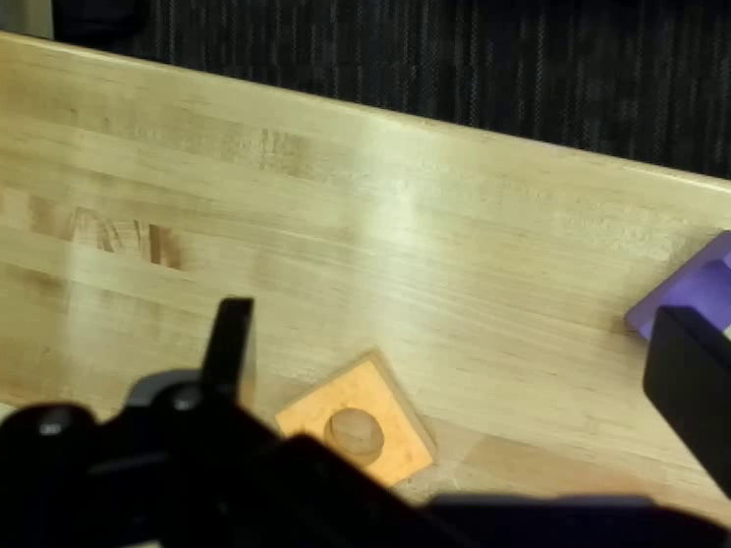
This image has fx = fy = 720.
From the camera, how far is pixel (531, 487)? Report lengths in centimetres. Round it. Digits only.

47

From this vantage point, how far off is pixel (317, 426)? Report lengths in centimetres. Round it. Digits only.

46

Judge whether the purple block lies more than 57 centimeters away from the camera. Return a boolean.

false

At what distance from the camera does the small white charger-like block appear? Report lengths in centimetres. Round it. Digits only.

not in view

